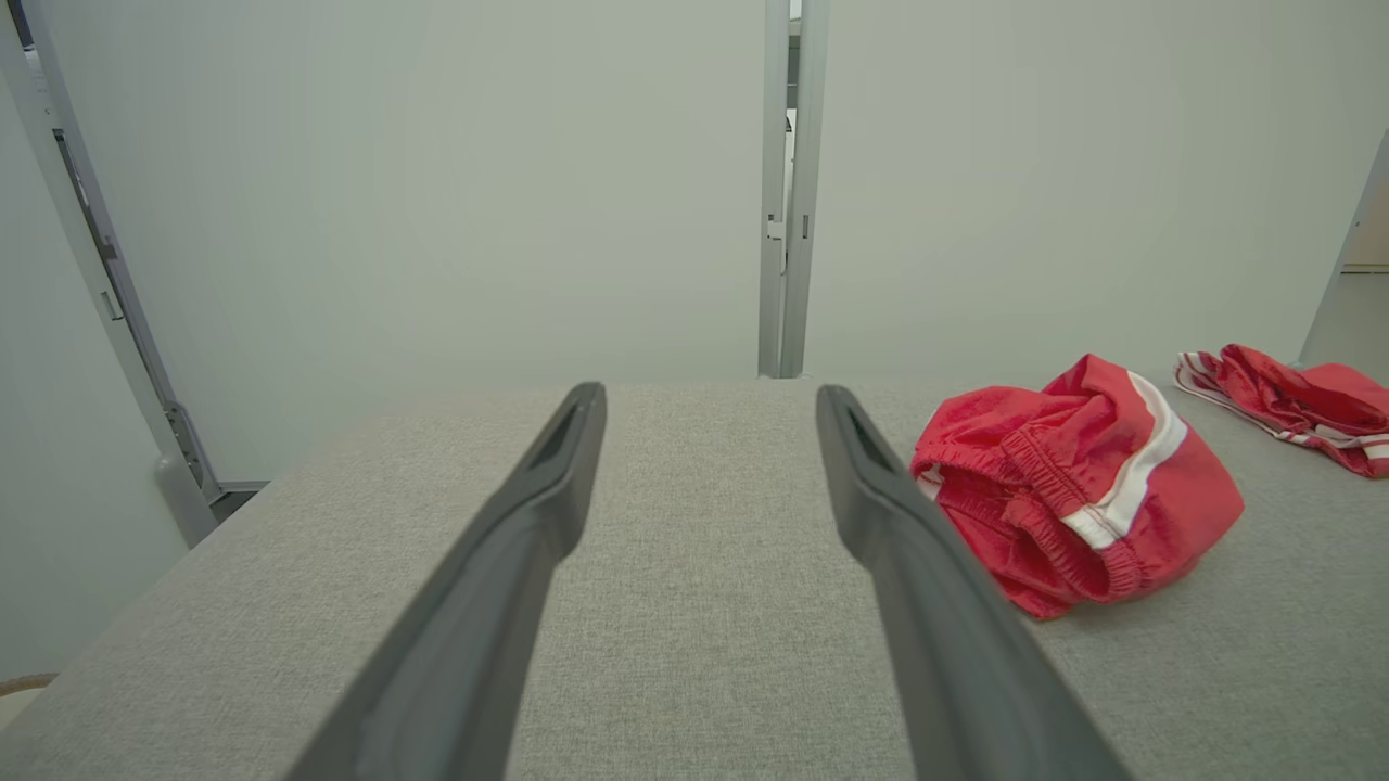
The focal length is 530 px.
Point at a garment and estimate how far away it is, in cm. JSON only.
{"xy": [1074, 487], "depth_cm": 25.8}
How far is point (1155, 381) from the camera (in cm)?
54.4
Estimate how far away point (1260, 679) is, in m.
0.23
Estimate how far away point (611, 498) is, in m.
0.37
